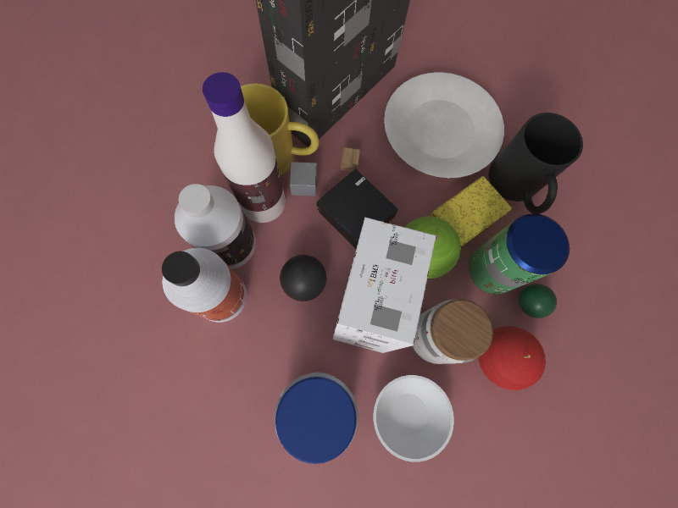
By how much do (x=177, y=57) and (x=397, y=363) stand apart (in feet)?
1.779

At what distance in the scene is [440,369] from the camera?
0.494 metres

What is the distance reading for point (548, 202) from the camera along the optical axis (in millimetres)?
481

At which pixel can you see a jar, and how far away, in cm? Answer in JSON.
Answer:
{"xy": [453, 333], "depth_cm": 40.1}

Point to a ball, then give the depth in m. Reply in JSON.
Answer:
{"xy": [537, 300], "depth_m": 0.480}

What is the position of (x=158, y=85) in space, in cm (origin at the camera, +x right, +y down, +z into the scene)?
(-26.4, -24.7, 58.9)

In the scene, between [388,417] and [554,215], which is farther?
[554,215]

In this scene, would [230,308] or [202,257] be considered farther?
[230,308]

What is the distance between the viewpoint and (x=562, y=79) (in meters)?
0.617

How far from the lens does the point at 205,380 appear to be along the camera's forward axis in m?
0.481

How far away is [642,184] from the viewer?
0.573m

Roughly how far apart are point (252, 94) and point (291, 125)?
0.065m

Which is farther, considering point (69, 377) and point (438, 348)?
point (69, 377)

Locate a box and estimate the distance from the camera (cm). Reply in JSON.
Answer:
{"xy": [385, 287], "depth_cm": 33.7}

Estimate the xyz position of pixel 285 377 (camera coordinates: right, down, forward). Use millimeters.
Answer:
(-65, 148, 485)

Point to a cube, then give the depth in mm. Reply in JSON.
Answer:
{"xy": [349, 159], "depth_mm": 542}

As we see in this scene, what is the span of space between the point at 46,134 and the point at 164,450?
45.4 centimetres

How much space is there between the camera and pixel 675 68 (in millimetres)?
630

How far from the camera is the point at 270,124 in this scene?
0.553 meters

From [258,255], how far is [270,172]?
13.4 cm

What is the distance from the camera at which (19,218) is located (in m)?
0.527
